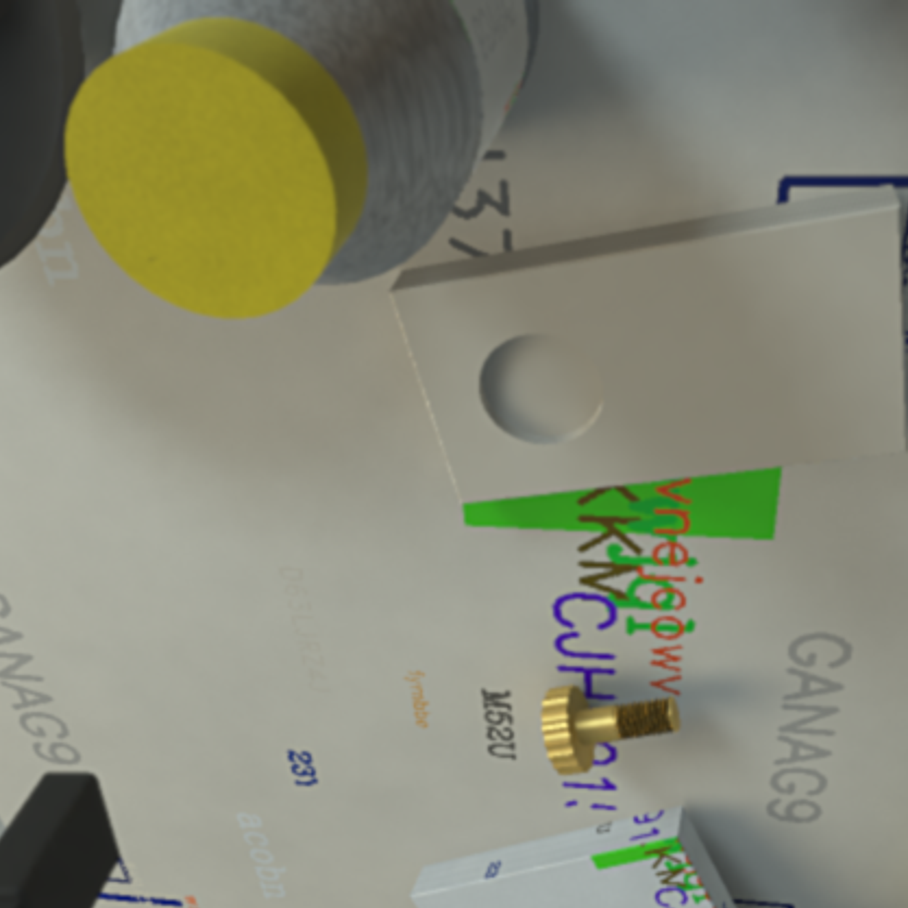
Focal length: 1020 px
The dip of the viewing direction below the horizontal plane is 55 deg.
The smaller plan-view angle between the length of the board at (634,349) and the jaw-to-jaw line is 12 deg.
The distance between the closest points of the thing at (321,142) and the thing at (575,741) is 6 inches.
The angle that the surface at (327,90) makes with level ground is 90 deg.
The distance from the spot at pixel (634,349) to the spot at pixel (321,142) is 4 inches.
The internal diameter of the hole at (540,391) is 1 inch.
